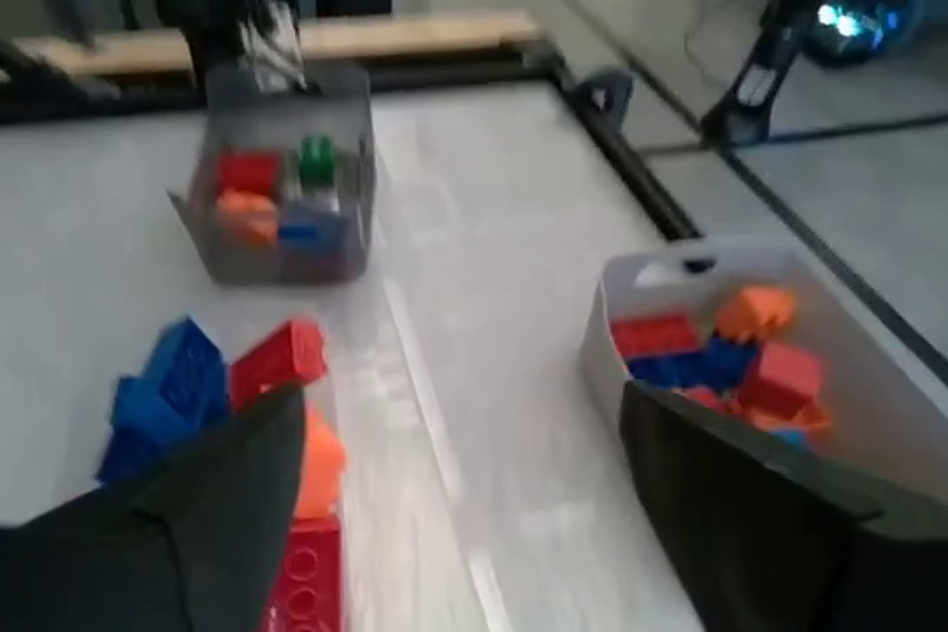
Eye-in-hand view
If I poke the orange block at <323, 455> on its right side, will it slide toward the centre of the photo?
no
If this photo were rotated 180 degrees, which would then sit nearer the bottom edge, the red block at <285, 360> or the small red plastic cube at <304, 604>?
the red block
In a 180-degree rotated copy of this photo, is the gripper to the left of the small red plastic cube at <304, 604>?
yes
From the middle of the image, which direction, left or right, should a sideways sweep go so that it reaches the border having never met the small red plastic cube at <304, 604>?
right
